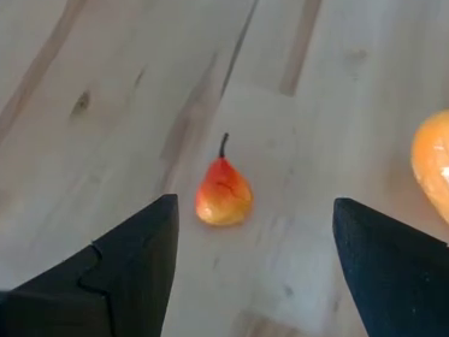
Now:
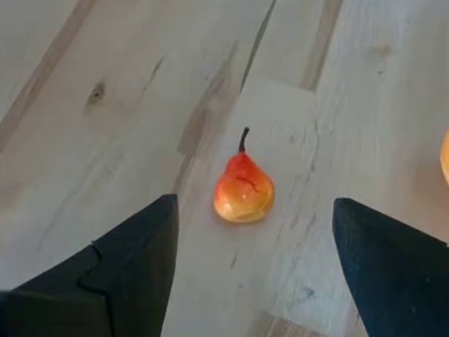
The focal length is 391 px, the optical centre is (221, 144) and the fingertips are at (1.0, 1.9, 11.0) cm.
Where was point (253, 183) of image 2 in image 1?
[232, 188]
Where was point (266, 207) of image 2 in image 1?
[245, 211]
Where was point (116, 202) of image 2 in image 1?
[102, 209]
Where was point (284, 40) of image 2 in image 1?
[263, 46]
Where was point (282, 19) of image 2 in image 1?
[260, 25]
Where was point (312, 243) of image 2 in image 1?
[291, 244]
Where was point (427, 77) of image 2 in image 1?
[400, 81]
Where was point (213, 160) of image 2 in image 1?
[195, 166]
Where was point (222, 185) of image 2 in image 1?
[203, 190]
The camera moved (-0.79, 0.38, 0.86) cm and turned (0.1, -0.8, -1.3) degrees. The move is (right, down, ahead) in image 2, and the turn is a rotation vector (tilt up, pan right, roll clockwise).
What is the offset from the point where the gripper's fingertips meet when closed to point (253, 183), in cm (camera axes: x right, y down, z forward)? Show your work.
Same point in image 1: (232, 188)
Lens distortion: small
Without the rotation = (232, 188) rotated by (-0.1, 0.8, 1.3) degrees = (236, 189)
Disparity in x = 236 − 253 = -17 px
Pixels from centre = 236 − 221 = 15 px
Depth = (focal length × move right − pixels from centre × move ahead) / disparity = (391 × (-0.79) − 15 × 0.86) / (-17) = (-308.89 − 12.9) / (-17) = -321.79 / (-17) = 18.9 cm
Right of the camera = (x − centre x) × depth / focal length = (253 − 221) × 18.9 / 391 = 1.5 cm
Down from the camera = (y − centre y) × depth / focal length = (183 − 144) × 18.9 / 391 = 1.9 cm
Offset = (right, down, depth) − fingertips = (1.5, 1.9, 18.9) − (1.0, 1.9, 11.0) = (0.5, 0.0, 7.9) cm
Is that point where the fingertips would close? no
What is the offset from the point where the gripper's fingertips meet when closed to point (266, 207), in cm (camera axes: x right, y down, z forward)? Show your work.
Same point in image 1: (245, 211)
Lens distortion: small
Without the rotation = (245, 211) rotated by (-0.1, 0.8, 1.3) degrees = (249, 212)
Disparity in x = 249 − 266 = -17 px
Pixels from centre = 249 − 221 = 28 px
Depth = (focal length × move right − pixels from centre × move ahead) / disparity = (391 × (-0.79) − 28 × 0.86) / (-17) = (-308.89 − 24.08) / (-17) = -332.97 / (-17) = 19.6 cm
Right of the camera = (x − centre x) × depth / focal length = (266 − 221) × 19.6 / 391 = 2.3 cm
Down from the camera = (y − centre y) × depth / focal length = (207 − 144) × 19.6 / 391 = 3.2 cm
Offset = (right, down, depth) − fingertips = (2.3, 3.2, 19.6) − (1.0, 1.9, 11.0) = (1.3, 1.3, 8.6) cm
Is that point where the fingertips would close? no
